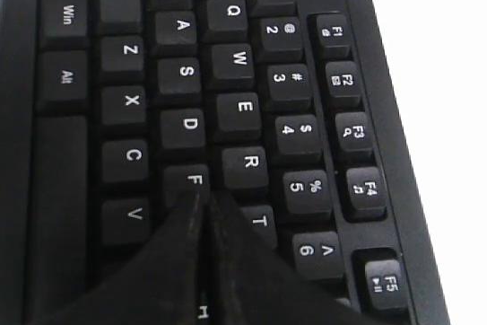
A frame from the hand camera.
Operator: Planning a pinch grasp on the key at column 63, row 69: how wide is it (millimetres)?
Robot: 16 millimetres
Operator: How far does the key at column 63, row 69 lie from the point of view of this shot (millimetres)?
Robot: 150 millimetres
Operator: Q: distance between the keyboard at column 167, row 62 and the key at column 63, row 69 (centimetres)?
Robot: 3.5 centimetres
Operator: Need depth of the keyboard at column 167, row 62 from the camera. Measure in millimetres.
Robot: 152 millimetres
